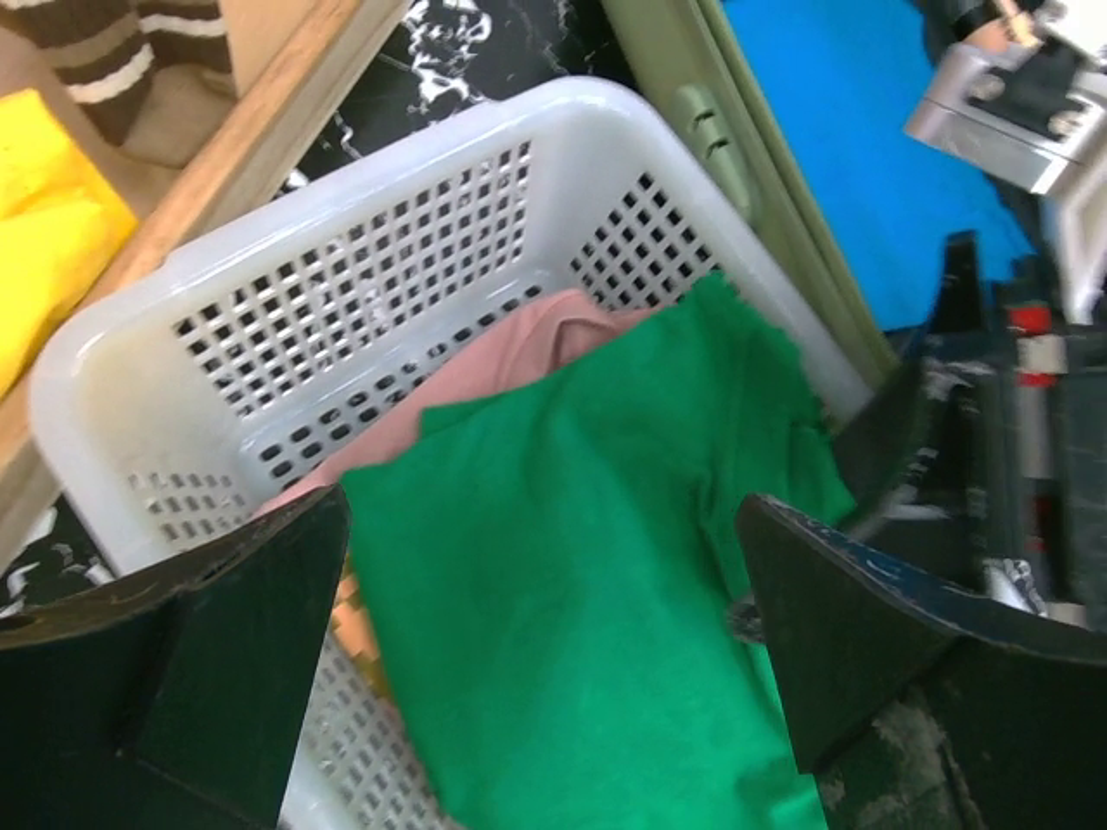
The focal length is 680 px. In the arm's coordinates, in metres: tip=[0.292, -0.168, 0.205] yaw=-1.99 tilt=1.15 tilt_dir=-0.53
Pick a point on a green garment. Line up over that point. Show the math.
Green garment: pixel (547, 557)
Where the gripper would land: (473, 551)
Gap right in the picture ≈ 0.027 m
Gap up in the picture ≈ -0.002 m
Picture right, in the arm's axes = (cos(yaw), sin(yaw)) = (cos(-1.99), sin(-1.99)) = (-0.407, -0.913)
Picture up, in the arm's axes = (-sin(yaw), cos(yaw)) = (0.913, -0.407)
Move = gap right · picture right + gap up · picture up = 0.027 · (-0.407, -0.913) + (-0.002) · (0.913, -0.407) = (-0.013, -0.024) m
New position = tip + move = (0.292, -0.168) + (-0.013, -0.024) = (0.279, -0.192) m
Length of the move = √((-0.013)² + (-0.024)²) = 0.027 m
Lined up already (within 0.02 m)? 0.027 ≥ 0.02, so no
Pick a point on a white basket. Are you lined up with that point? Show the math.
White basket: pixel (201, 388)
Where the gripper would land: (473, 551)
Gap right in the picture ≈ -0.110 m
Gap up in the picture ≈ 0.060 m
Picture right, in the arm's axes = (cos(yaw), sin(yaw)) = (cos(-1.99), sin(-1.99)) = (-0.407, -0.913)
Picture up, in the arm's axes = (-sin(yaw), cos(yaw)) = (0.913, -0.407)
Move = gap right · picture right + gap up · picture up = -0.110 · (-0.407, -0.913) + 0.060 · (0.913, -0.407) = (0.100, 0.076) m
New position = tip + move = (0.292, -0.168) + (0.100, 0.076) = (0.392, -0.092) m
Length of the move = √(0.100² + 0.076²) = 0.126 m
Lined up (within 0.02 m)? 0.126 ≥ 0.02, so no
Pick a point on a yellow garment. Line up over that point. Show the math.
Yellow garment: pixel (66, 223)
Where the gripper would land: (473, 551)
Gap right in the picture ≈ -0.159 m
Gap up in the picture ≈ 0.113 m
Picture right, in the arm's axes = (cos(yaw), sin(yaw)) = (cos(-1.99), sin(-1.99)) = (-0.407, -0.913)
Picture up, in the arm's axes = (-sin(yaw), cos(yaw)) = (0.913, -0.407)
Move = gap right · picture right + gap up · picture up = -0.159 · (-0.407, -0.913) + 0.113 · (0.913, -0.407) = (0.168, 0.099) m
New position = tip + move = (0.292, -0.168) + (0.168, 0.099) = (0.460, -0.069) m
Length of the move = √(0.168² + 0.099²) = 0.195 m
Lined up already (within 0.02 m)? 0.195 ≥ 0.02, so no
